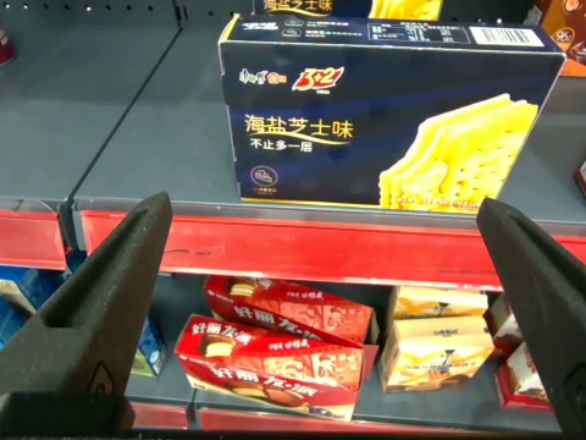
**Roughly how far is the point at (65, 264) from the point at (25, 213) in the actual scene?**
4 cm

**is the point at (535, 61) further away than 10 cm from cam
True or false?**
true

**Work out which of the point at (393, 136) and the point at (65, 264) is closer to the camera.**
the point at (393, 136)

**Estimate the camera's range to the point at (22, 136).**
30 cm

**The point at (78, 359) closer than 15 cm to the lens? True or false?**
true

**How far from the camera would you say the point at (25, 213) is?**
26 cm

**Please report the distance between the lens and the point at (510, 414).**
53 cm

